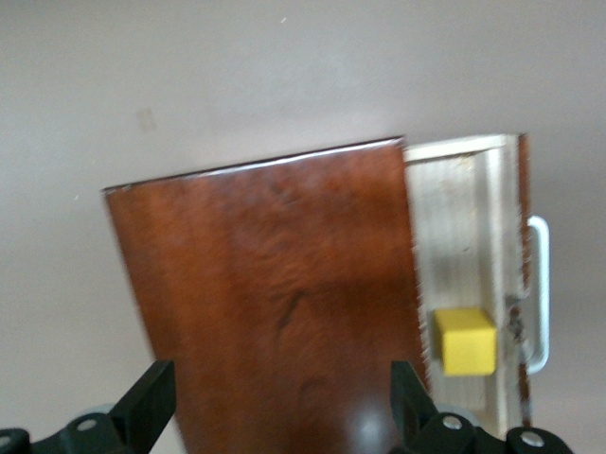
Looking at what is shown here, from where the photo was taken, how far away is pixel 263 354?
13.26 inches

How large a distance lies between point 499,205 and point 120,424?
0.32 meters

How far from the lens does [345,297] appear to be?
31.2 cm

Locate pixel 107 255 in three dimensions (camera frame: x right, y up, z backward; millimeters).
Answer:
(-309, -38, -568)

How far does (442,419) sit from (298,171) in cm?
21.5

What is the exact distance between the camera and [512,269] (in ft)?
1.05

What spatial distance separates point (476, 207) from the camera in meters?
0.36

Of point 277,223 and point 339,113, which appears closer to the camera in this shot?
point 277,223

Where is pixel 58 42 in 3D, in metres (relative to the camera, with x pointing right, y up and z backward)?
(-0.334, 0.255, -0.490)

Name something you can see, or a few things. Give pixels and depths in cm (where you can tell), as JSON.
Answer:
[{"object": "block", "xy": [465, 340], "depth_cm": 35.0}, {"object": "handle", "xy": [541, 294]}, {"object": "drawer", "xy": [463, 217], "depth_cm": 37.3}]

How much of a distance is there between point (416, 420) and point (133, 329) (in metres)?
0.59

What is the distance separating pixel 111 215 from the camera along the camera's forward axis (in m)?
0.32

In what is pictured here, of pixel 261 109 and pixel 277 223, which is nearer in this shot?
pixel 277 223

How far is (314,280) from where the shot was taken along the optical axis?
311mm

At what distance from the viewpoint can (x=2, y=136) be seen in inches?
21.07

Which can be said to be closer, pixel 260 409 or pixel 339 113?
pixel 260 409

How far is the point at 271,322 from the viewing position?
12.87 inches

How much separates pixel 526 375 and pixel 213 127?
1.500 ft
